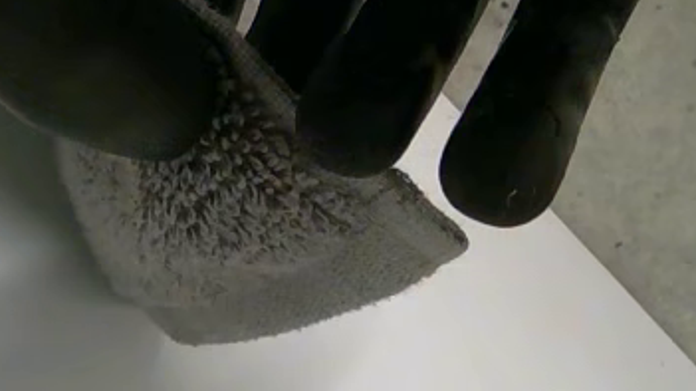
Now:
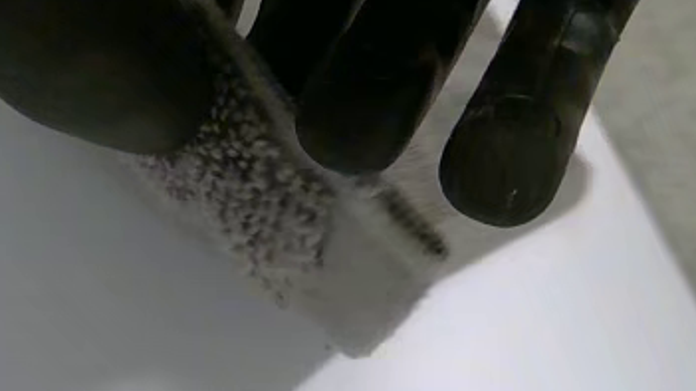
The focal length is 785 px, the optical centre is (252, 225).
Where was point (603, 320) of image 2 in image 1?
[541, 318]
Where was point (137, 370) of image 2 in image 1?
out of view
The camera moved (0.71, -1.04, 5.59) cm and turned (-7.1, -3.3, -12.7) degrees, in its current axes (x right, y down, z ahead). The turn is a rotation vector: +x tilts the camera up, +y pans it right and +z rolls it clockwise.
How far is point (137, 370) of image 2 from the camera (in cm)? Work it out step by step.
In image 1: out of view, so can't triangulate
Estimated depth ≈ 17.3 cm
